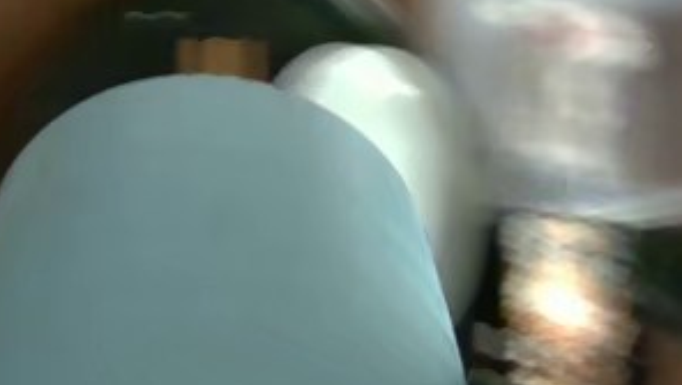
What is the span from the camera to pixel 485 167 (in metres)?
0.581

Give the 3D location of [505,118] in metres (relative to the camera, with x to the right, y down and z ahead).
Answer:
(0.123, -0.058, 0.607)

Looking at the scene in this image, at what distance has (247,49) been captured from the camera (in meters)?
0.415

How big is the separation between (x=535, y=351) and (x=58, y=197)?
2.002ft

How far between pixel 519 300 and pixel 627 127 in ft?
0.842

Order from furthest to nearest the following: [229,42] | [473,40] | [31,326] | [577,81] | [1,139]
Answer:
[577,81], [473,40], [229,42], [1,139], [31,326]

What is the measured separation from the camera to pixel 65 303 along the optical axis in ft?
0.234

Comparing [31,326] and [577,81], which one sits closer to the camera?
[31,326]

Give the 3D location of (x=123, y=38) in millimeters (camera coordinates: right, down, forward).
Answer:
(-106, -76, 352)

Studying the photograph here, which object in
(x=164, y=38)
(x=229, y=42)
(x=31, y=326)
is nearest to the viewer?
(x=31, y=326)

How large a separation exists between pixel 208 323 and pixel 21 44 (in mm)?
288

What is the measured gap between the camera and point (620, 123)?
2.457 feet

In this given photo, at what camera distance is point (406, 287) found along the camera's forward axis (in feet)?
0.296

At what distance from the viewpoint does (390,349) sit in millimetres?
80

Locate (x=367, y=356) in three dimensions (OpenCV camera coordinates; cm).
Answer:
(0.2, 1.6, 7.7)

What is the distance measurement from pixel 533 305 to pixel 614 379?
0.526 feet

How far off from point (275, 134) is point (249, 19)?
0.339 metres

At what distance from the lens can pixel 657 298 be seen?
32.9 centimetres

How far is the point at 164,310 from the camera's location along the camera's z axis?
7.1 cm

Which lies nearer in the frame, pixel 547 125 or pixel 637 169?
pixel 547 125

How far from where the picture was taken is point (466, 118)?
0.578 metres

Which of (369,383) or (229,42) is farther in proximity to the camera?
(229,42)

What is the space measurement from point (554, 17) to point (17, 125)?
0.474m
